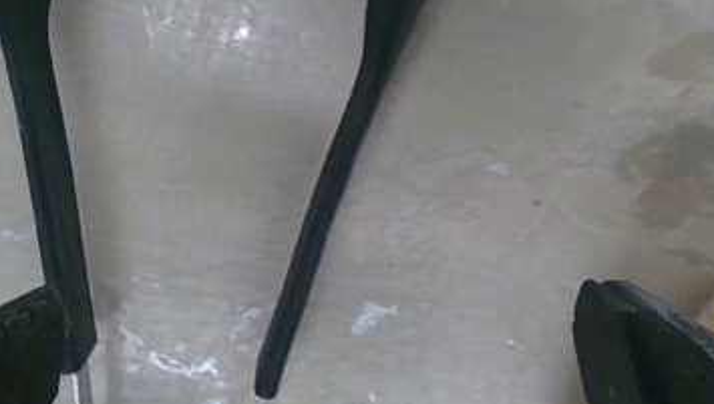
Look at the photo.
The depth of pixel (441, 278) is 23 cm.
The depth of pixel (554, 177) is 22 cm.
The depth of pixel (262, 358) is 23 cm.
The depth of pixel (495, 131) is 22 cm.
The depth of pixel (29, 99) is 22 cm.
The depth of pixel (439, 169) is 22 cm.
